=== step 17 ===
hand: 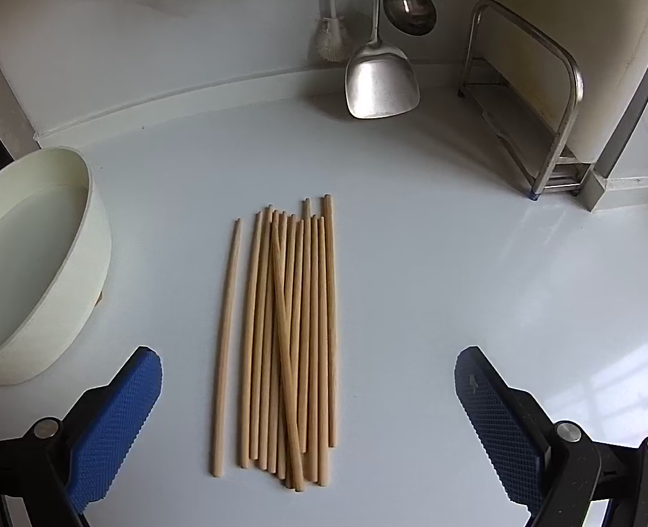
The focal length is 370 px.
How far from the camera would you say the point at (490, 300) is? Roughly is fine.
~12 inches

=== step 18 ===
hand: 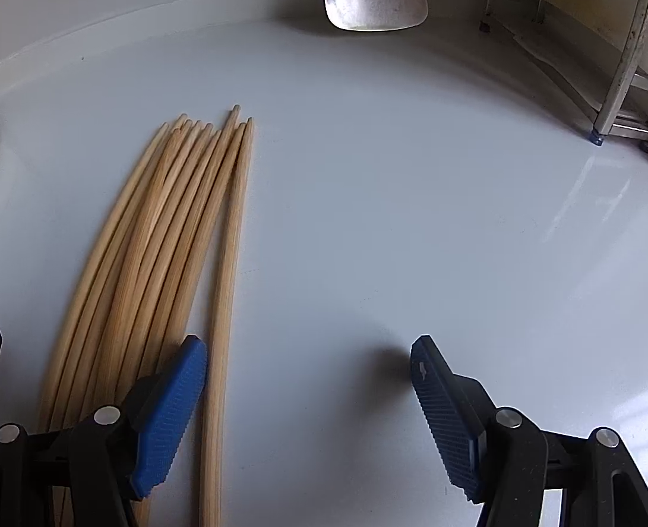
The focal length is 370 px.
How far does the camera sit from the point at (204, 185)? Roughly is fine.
~7 inches

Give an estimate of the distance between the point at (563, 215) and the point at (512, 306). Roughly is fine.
~3 inches

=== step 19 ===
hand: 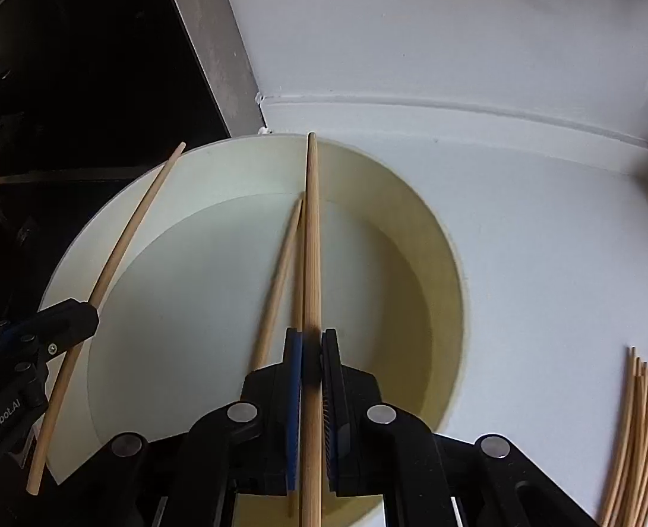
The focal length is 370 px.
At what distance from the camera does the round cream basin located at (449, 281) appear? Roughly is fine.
~7 inches

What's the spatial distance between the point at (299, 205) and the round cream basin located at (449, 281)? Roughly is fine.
~6 inches

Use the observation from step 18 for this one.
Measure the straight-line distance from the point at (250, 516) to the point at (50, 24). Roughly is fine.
~20 inches

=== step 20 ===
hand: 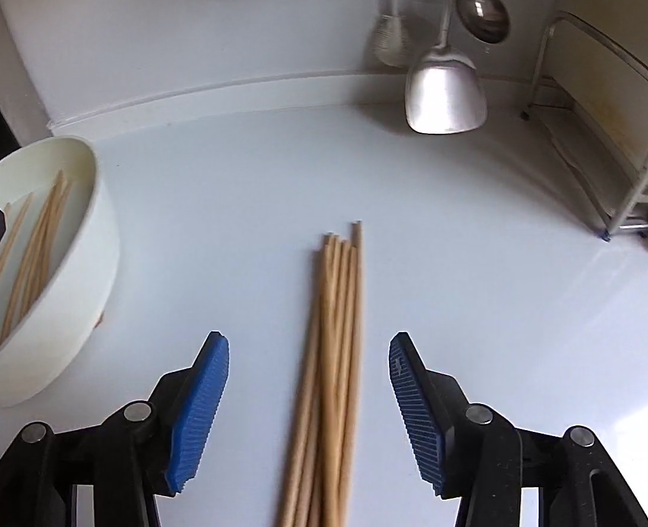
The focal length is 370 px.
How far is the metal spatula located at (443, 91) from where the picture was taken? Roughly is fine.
~13 inches

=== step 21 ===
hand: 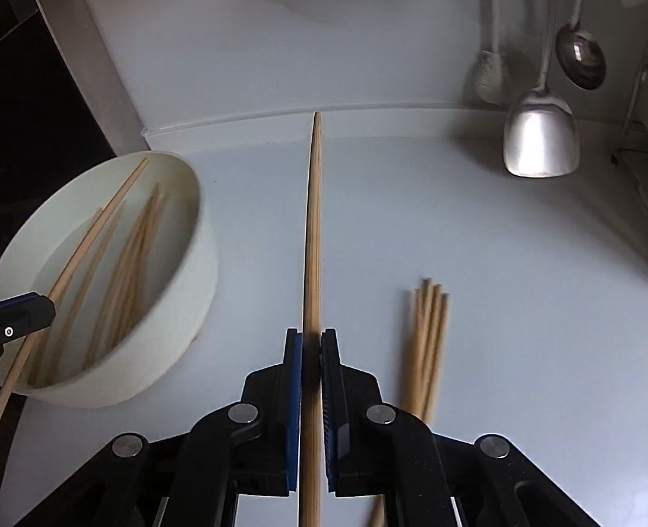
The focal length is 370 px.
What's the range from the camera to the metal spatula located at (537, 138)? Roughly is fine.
~12 inches

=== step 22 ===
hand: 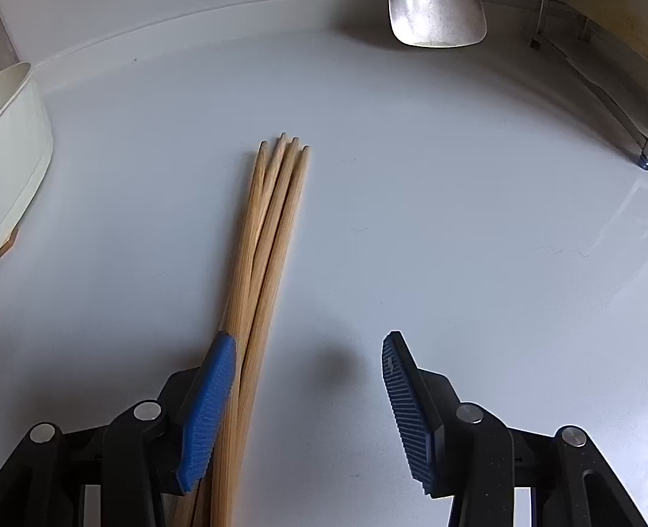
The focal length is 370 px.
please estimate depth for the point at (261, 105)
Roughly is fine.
~10 inches

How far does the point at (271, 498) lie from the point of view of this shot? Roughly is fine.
~4 inches

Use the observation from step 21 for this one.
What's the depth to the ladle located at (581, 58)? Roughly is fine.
~10 inches

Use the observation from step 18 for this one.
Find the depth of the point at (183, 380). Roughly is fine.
~4 inches

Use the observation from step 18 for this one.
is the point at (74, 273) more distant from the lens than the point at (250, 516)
yes

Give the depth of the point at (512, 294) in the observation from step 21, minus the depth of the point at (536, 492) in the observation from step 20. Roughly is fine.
4 inches

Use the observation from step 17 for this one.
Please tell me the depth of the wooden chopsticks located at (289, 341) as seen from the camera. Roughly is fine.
~11 inches

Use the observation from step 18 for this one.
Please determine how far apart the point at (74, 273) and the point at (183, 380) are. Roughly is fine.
~4 inches

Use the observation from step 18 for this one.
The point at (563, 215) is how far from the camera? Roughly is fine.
~6 inches

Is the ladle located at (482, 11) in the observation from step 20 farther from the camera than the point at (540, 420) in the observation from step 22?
yes

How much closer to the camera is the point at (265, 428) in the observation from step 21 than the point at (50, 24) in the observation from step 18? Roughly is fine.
8 inches

